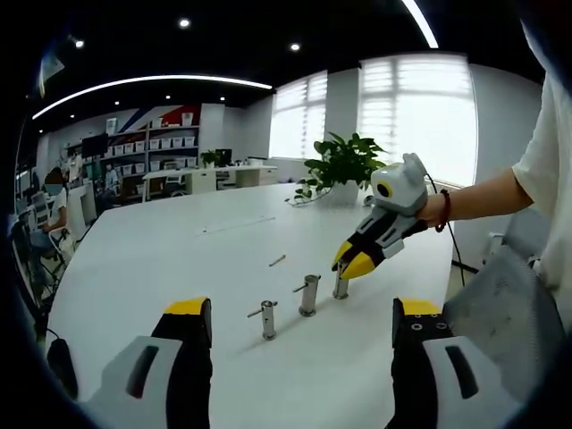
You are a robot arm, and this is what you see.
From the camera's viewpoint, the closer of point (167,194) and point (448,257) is point (448,257).
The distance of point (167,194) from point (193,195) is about 3.8 m.
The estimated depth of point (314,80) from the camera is 3.0 m.
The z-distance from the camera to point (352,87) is 2.3 m.
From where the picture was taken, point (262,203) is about 0.9 m away.
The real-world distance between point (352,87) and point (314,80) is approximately 1.0 m.
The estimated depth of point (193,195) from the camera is 1.0 m.
